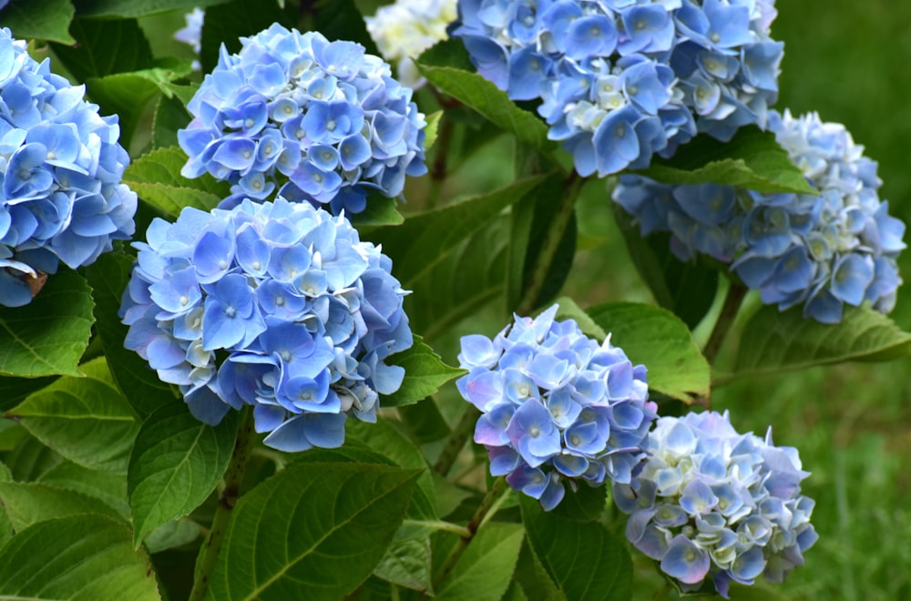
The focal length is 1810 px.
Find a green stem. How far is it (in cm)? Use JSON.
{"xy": [550, 244], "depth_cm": 116.9}
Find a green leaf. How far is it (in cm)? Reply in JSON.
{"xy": [732, 164], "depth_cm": 105.9}
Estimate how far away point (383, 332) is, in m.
0.907
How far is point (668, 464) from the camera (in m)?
0.992
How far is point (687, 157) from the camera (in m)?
1.159
